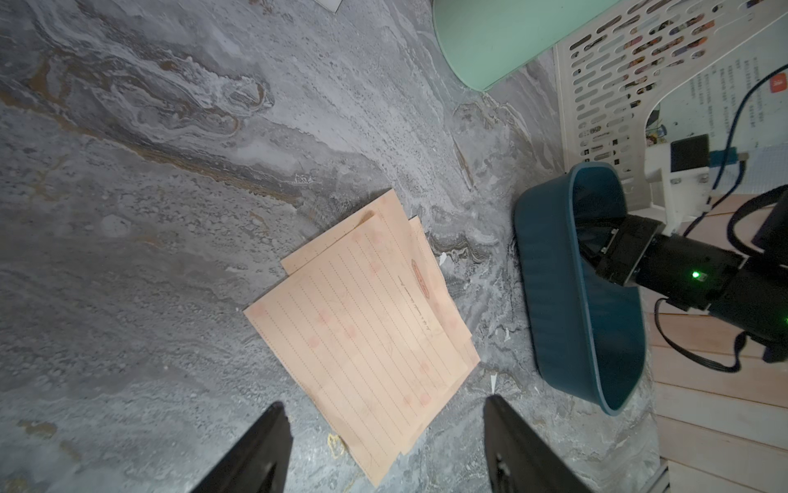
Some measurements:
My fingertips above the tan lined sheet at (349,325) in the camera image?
No.
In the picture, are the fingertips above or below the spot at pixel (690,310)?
In the picture, the fingertips are below the spot at pixel (690,310).
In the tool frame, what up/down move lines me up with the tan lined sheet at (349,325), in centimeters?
It's 4.0 cm down.
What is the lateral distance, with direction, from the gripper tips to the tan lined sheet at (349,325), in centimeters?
2.6 cm left or so.
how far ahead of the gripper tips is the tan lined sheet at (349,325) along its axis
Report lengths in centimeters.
8.5 cm.
